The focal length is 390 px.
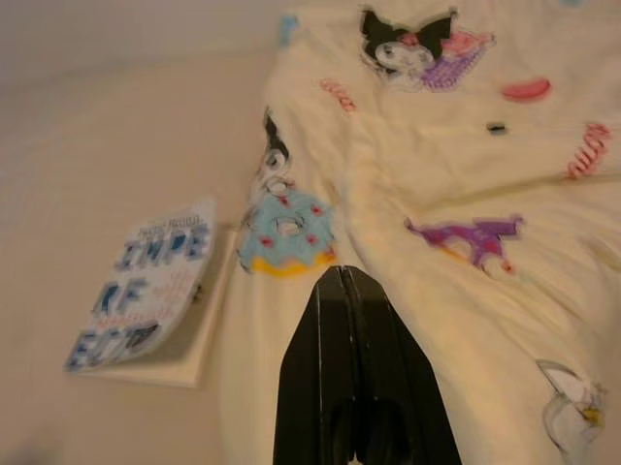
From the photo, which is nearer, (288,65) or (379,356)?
(379,356)

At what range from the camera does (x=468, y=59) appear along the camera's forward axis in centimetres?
68.7

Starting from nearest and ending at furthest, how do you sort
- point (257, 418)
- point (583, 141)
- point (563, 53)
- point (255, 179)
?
point (257, 418)
point (583, 141)
point (255, 179)
point (563, 53)

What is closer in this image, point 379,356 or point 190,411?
point 379,356

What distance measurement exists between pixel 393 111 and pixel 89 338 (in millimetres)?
510

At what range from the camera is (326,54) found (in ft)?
2.34

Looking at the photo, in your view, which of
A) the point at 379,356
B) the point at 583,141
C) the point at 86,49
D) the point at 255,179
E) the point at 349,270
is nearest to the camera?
the point at 379,356

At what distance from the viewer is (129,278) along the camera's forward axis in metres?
0.45

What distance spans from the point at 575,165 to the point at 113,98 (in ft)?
2.73

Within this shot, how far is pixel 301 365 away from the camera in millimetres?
74

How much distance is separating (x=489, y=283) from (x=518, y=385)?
7.9 centimetres

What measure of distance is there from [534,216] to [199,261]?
338 mm

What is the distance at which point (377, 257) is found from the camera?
1.213 ft

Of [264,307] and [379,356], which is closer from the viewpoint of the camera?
[379,356]

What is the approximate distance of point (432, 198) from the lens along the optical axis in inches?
16.59

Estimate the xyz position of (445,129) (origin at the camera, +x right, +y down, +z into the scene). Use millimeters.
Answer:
(154, -117, 457)

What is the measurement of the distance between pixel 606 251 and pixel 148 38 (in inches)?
36.78

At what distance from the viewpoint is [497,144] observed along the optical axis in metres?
0.43

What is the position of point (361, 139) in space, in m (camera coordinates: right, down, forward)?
(0.057, -0.104, 0.458)

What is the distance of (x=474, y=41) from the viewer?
719mm

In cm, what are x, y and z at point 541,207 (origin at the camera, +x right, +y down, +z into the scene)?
(22.6, -2.3, 39.1)

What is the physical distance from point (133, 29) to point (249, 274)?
2.450 feet

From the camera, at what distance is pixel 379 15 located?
795 millimetres
